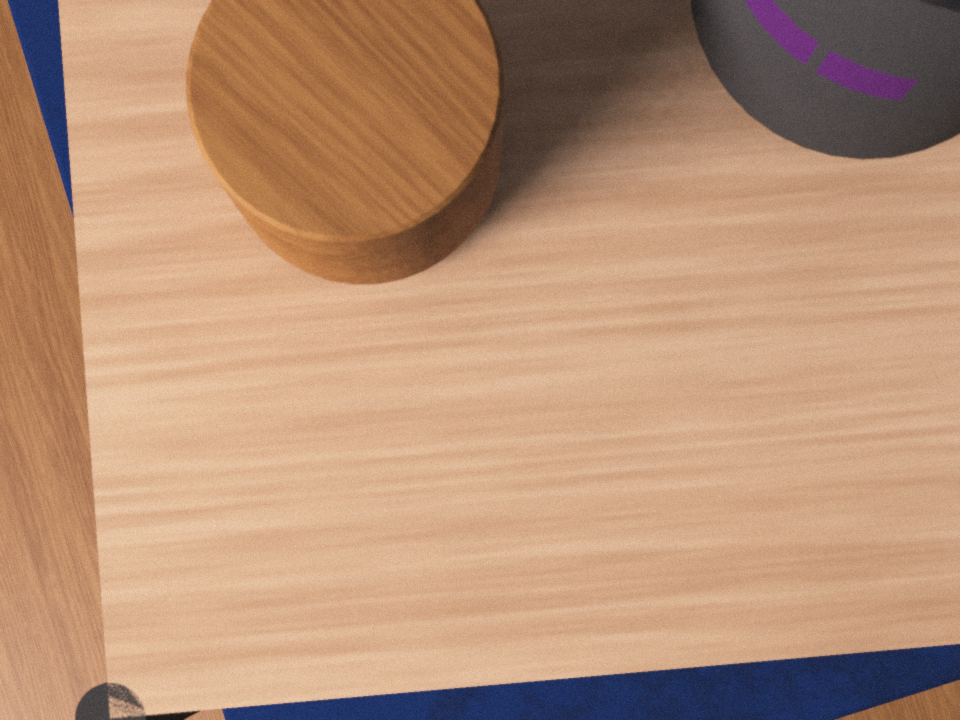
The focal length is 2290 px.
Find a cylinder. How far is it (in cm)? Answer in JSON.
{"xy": [351, 127], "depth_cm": 37.1}
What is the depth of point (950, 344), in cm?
42.7
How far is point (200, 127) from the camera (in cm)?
37.1
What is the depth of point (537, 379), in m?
0.427
